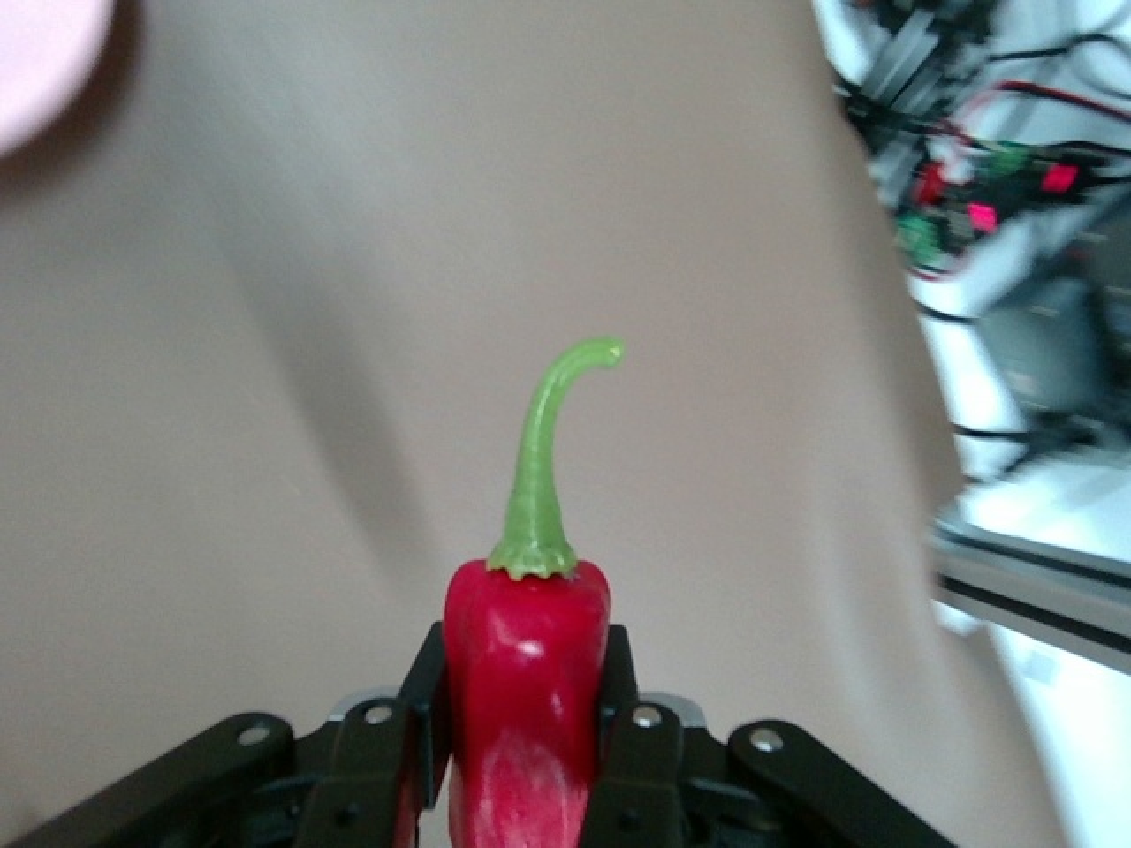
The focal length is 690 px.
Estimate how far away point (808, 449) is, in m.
0.409
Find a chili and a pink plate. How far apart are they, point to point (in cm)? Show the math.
Chili: pixel (527, 636), depth ≈ 12.7 cm
Pink plate: pixel (36, 55), depth ≈ 29.0 cm
Gap in the image plane ≈ 29.5 cm
Depth gap = 29.0 − 12.7 = 16.3 cm
Distance = √(gap in the image plane² + depth gap²) = √(29.5² + 16.3²) = 33.7 cm
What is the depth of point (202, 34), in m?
0.316
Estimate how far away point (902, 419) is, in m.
0.424
